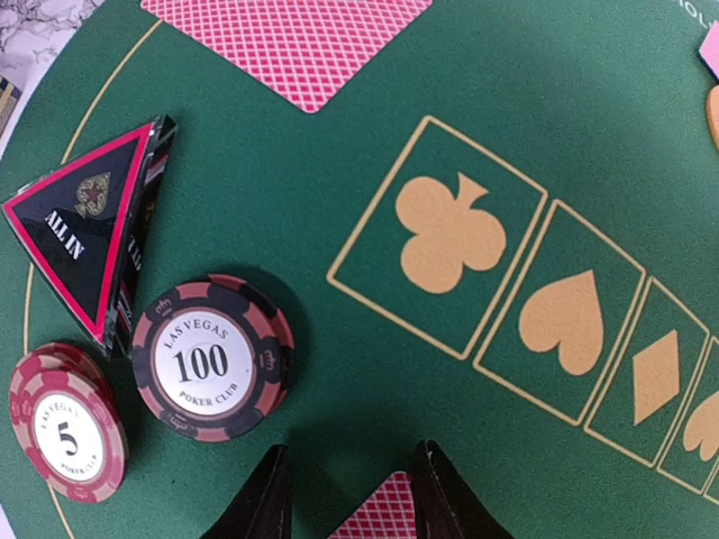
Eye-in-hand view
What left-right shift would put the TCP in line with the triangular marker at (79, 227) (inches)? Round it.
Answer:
left by 3
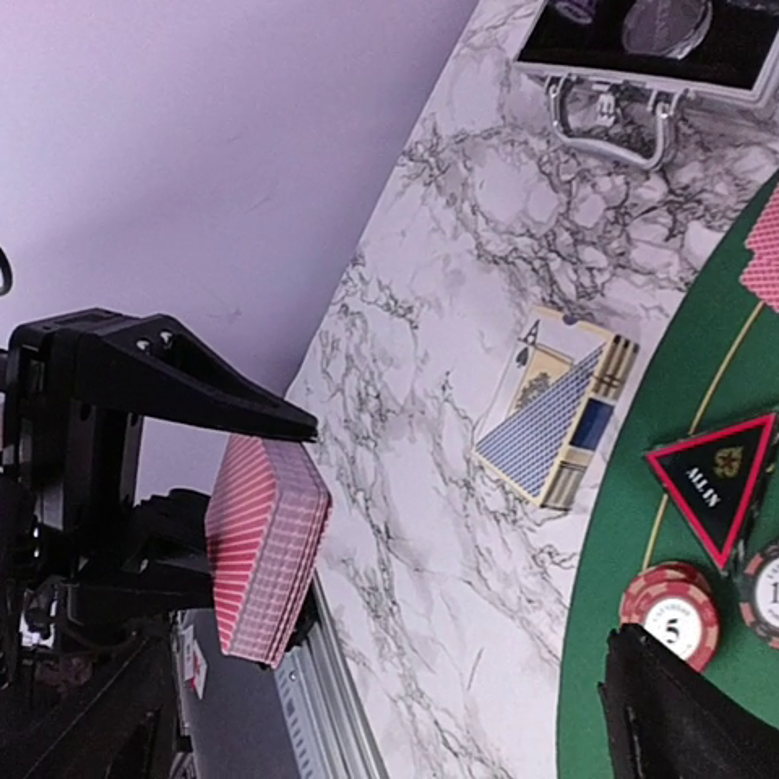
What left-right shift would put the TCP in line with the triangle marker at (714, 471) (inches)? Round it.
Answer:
right by 5
